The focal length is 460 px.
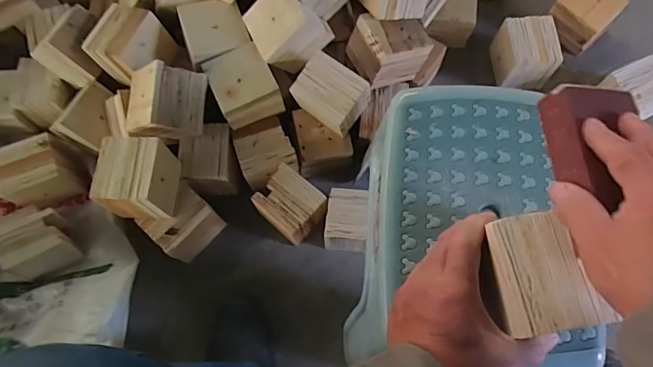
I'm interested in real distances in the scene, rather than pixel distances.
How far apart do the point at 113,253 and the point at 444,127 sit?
0.613 metres

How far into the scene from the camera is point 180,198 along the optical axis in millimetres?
723

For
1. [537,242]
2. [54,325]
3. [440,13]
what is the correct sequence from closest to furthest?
[537,242] < [54,325] < [440,13]

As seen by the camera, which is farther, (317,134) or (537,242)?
(317,134)

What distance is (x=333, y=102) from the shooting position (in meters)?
0.664

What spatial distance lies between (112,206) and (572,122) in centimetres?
61.9

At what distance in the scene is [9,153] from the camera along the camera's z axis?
2.552 feet

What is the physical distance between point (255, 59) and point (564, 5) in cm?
57.0

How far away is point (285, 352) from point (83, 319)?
1.019 feet

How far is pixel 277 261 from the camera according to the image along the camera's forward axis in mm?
776

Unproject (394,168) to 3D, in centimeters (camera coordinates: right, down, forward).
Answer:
(7.3, -1.6, 48.7)

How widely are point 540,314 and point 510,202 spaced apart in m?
0.154

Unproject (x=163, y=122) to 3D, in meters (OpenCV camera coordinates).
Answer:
(-0.237, -0.088, 0.662)

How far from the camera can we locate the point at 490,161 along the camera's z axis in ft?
1.605

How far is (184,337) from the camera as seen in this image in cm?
73.3

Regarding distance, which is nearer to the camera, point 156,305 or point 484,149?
point 484,149

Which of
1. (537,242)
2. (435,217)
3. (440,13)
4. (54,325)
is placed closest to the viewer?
(537,242)

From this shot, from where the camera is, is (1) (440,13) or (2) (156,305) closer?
(2) (156,305)

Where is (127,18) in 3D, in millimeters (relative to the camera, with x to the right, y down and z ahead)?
(-327, -271, 750)

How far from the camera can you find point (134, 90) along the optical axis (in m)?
0.730

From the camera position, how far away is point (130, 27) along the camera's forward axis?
736mm

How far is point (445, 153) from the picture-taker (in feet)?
1.614

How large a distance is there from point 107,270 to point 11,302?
18.2 cm
